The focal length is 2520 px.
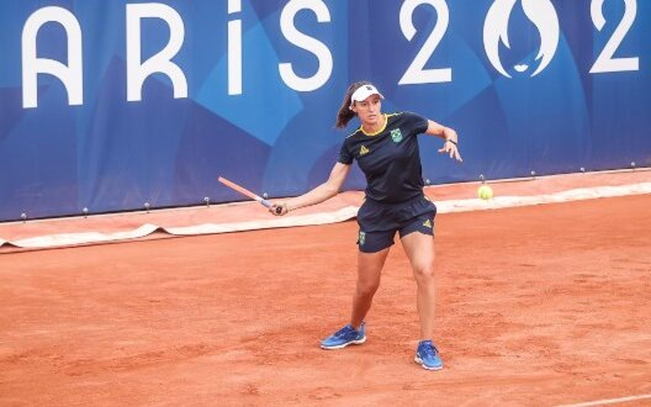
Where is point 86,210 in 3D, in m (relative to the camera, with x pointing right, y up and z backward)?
(-2.64, -0.08, -27.82)

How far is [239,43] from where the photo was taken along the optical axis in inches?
1144

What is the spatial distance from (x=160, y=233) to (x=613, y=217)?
526cm

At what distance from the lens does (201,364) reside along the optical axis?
17103 mm

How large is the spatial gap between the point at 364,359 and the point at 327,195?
1.23 m

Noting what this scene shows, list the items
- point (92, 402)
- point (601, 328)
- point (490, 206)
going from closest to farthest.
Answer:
point (92, 402), point (601, 328), point (490, 206)

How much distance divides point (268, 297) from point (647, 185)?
12.5m

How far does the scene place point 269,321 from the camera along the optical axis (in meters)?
19.7

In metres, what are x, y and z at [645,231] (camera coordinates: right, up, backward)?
(3.43, -0.30, -27.00)

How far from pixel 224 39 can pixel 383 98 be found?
8.85 m

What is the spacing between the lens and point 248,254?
25.6 m

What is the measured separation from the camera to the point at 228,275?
2351cm

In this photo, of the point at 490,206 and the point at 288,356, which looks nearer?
the point at 288,356

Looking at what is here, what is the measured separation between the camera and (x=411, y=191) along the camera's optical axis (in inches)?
677

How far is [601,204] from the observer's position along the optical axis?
3112cm

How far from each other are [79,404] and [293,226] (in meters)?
13.6

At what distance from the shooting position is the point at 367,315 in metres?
19.8

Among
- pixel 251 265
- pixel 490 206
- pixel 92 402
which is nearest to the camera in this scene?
pixel 92 402

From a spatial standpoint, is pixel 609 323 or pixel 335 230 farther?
pixel 335 230

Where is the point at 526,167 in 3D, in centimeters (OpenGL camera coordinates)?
(261, 47, -3262)

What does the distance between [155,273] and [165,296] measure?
2060 mm

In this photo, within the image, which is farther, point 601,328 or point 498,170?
point 498,170

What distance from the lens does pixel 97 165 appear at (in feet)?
91.2
